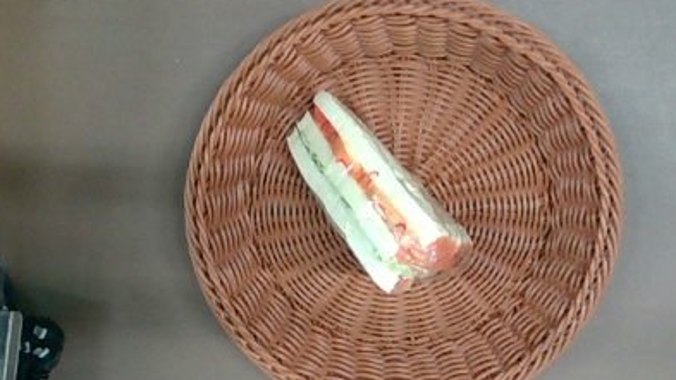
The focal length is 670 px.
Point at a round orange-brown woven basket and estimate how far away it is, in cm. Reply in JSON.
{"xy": [482, 107], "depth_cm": 47.1}
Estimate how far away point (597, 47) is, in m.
0.47
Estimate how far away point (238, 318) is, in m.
0.47
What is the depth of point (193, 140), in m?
0.50
